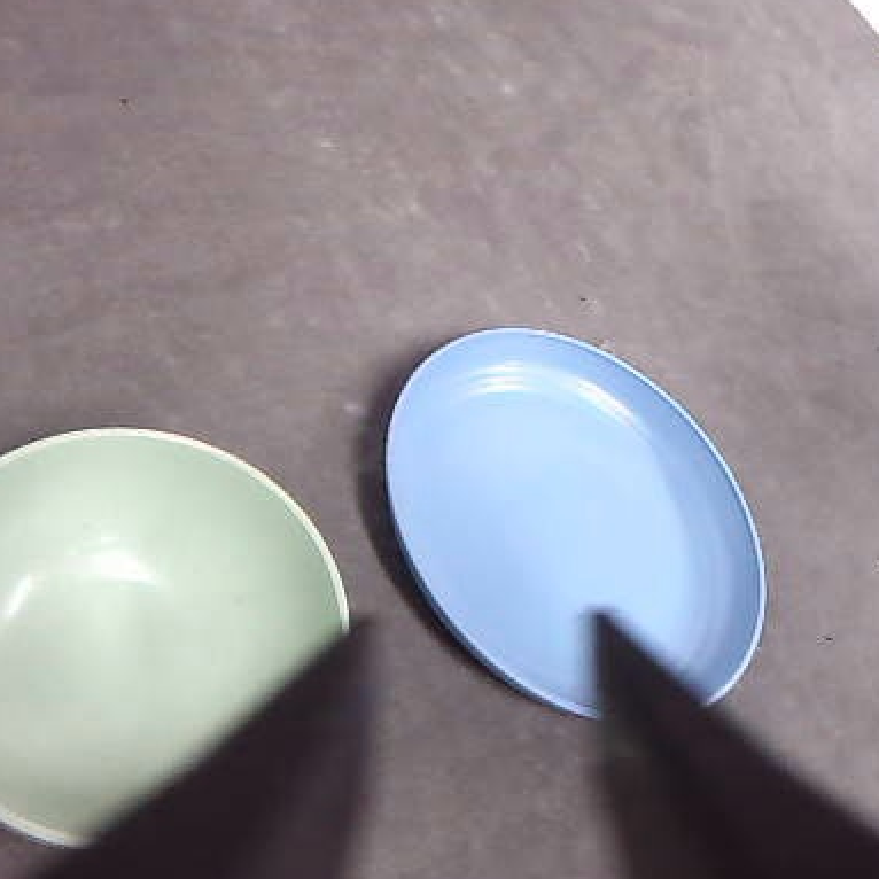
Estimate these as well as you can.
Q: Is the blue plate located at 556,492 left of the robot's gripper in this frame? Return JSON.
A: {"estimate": false}
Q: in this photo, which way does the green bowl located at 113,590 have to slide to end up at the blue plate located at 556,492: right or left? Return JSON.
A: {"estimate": "right"}
